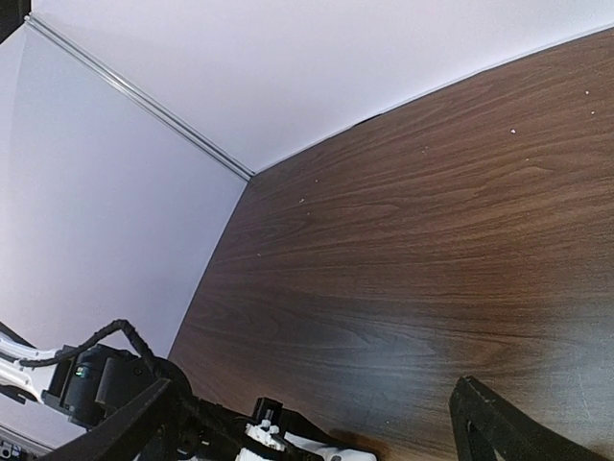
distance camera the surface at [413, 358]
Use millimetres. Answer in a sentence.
The camera sees the surface at [413, 358] at a depth of 293 mm.
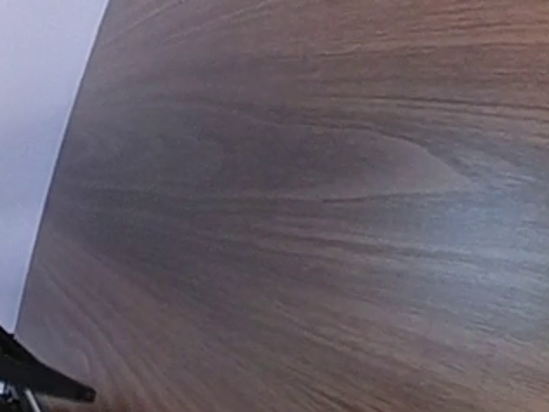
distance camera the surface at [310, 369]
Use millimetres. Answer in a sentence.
The camera sees the surface at [310, 369] at a depth of 237 mm.
